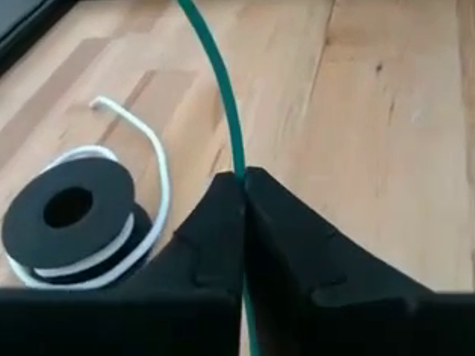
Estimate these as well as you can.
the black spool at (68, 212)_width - 6.4 cm
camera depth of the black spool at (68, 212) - 24.7 cm
